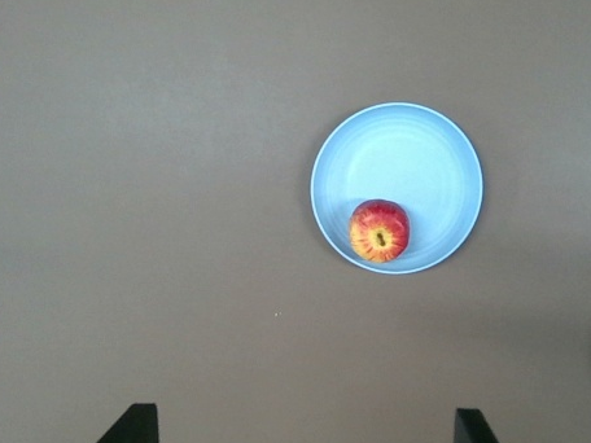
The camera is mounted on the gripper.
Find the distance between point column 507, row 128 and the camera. 578mm
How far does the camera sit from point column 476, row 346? 607mm
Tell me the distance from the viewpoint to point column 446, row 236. 587mm
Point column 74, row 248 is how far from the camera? 675mm
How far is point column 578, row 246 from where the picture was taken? 577mm
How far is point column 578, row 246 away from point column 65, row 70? 665mm
